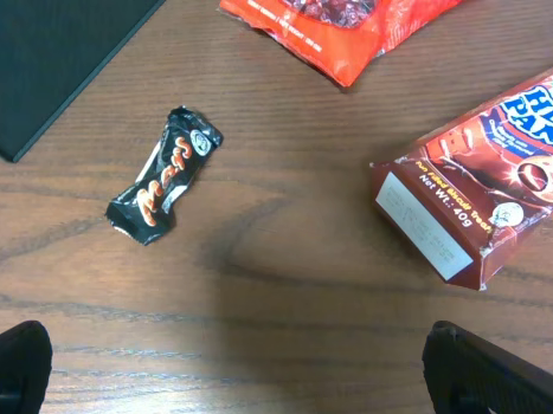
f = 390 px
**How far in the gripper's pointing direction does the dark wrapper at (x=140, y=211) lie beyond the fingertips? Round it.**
11 centimetres.

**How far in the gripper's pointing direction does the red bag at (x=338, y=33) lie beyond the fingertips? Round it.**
18 centimetres.

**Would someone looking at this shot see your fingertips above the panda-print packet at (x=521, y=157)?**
No.

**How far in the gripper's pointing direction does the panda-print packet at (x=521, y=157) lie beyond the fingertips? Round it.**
10 centimetres.

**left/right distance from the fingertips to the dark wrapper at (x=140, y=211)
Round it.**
5 centimetres to the left.

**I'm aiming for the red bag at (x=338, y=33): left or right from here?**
Right.

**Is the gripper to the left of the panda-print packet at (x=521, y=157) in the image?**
Yes.

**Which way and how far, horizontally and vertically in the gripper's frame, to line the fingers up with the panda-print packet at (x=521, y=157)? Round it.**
13 centimetres to the right, 2 centimetres up.

